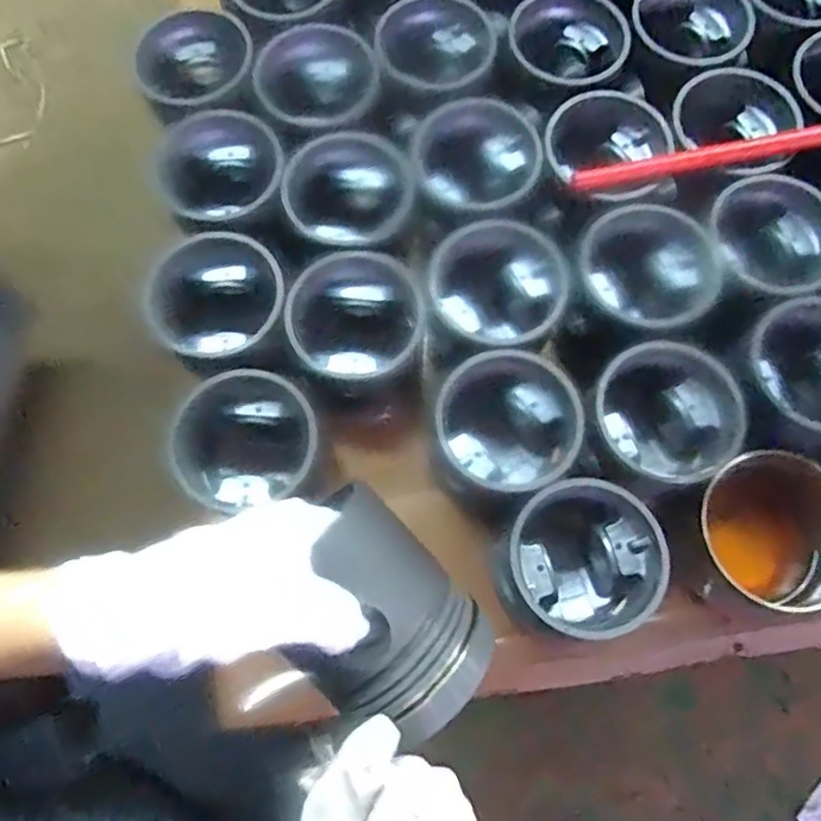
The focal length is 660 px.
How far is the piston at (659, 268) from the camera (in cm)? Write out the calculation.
Opposite edges: (576, 266), (722, 266)
True size ≈ 10.1 cm
Size in the image = 722 − 576 = 146 px
Distance from the camera = focal length × true size / size in the image = 660 × 10.1 / 146 = 45.7 cm
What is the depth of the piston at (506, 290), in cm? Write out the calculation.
Opposite edges: (427, 282), (570, 282)
True size ≈ 10.0 cm
Size in the image = 570 − 427 = 143 px
Distance from the camera = focal length × true size / size in the image = 660 × 10.0 / 143 = 46.2 cm
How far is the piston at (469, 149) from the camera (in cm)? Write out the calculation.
Opposite edges: (411, 155), (542, 155)
True size ≈ 9.8 cm
Size in the image = 542 − 411 = 131 px
Distance from the camera = focal length × true size / size in the image = 660 × 9.8 / 131 = 49.4 cm
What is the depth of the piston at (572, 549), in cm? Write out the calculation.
Opposite edges: (493, 561), (671, 561)
True size ≈ 11.4 cm
Size in the image = 671 − 493 = 178 px
Distance from the camera = focal length × true size / size in the image = 660 × 11.4 / 178 = 42.3 cm
